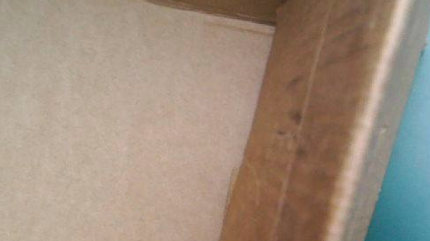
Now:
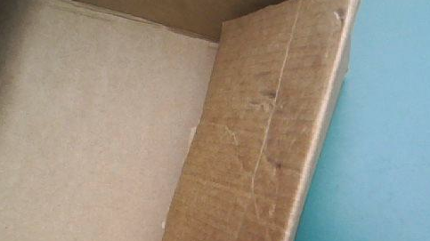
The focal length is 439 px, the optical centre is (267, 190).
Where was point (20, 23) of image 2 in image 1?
out of view
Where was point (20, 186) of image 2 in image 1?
out of view
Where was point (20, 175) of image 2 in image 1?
out of view
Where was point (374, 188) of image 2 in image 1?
out of view
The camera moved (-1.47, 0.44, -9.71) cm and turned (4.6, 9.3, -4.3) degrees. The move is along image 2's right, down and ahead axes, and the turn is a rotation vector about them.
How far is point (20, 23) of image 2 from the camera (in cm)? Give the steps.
In image 1: out of view, so can't triangulate
Depth by eye ≈ 29.0 cm
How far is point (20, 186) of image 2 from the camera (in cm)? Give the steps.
In image 1: out of view, so can't triangulate
Depth by eye ≈ 28.0 cm
